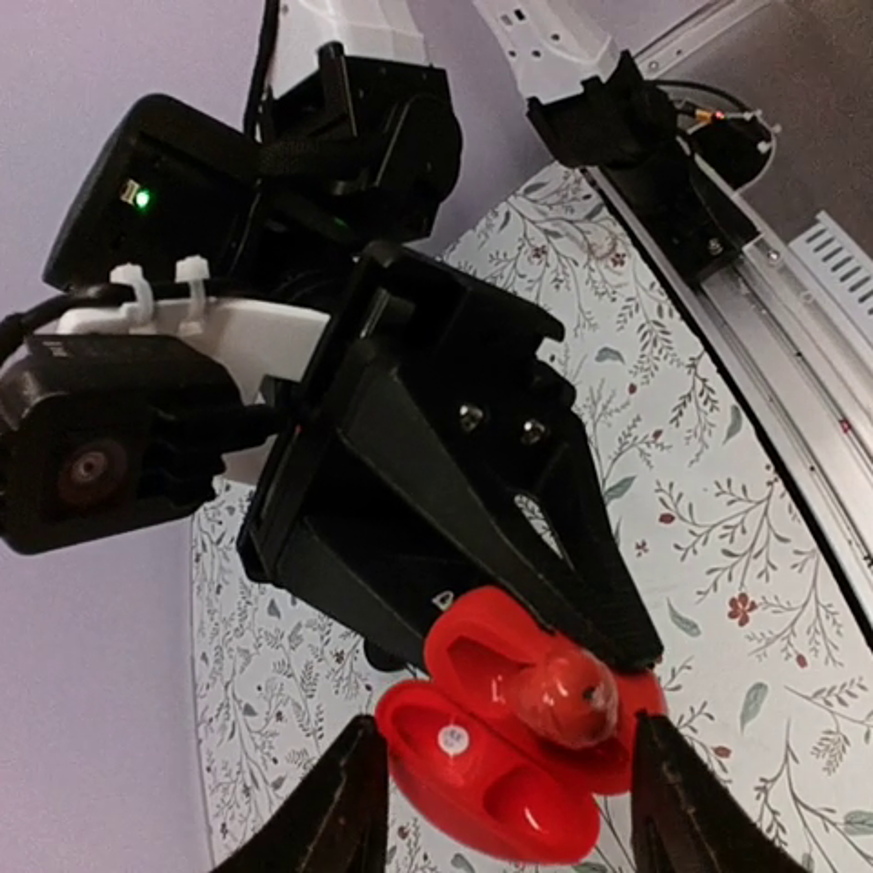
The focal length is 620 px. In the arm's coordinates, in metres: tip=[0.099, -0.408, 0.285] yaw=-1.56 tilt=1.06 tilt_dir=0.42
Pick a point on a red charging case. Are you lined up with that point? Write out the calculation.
Red charging case: pixel (506, 792)
Where the gripper would land if lowered vertically: (541, 741)
Error right in the picture ≈ -0.006 m
Error up in the picture ≈ -0.009 m
Picture right, in the arm's axes = (cos(yaw), sin(yaw)) = (cos(-1.56), sin(-1.56)) = (0.011, -1.000)
Picture up, in the arm's axes = (-sin(yaw), cos(yaw)) = (1.000, 0.011)
Move = error right × picture right + error up × picture up = -0.006 × (0.011, -1.000) + (-0.009) × (1.000, 0.011) = (-0.009, 0.006) m
Goal = tip + move = (0.099, -0.408) + (-0.009, 0.006) = (0.090, -0.402) m
Length of the move = √((-0.009)² + 0.006²) = 0.011 m
Lined up (within 0.02 m)? 0.011 < 0.02, so yes
